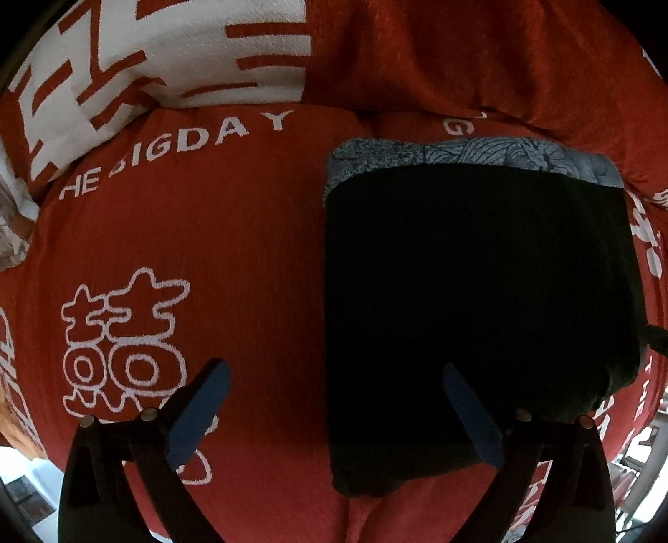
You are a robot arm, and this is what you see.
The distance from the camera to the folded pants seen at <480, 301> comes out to 110 millimetres.
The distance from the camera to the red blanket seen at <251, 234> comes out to 172 millimetres.
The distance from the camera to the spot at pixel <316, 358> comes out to 165 millimetres.
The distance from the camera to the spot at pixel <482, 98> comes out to 175 millimetres.
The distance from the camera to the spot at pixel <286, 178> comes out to 183 millimetres.
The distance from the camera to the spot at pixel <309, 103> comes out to 203 millimetres.
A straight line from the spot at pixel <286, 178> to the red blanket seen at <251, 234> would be 52 millimetres long.
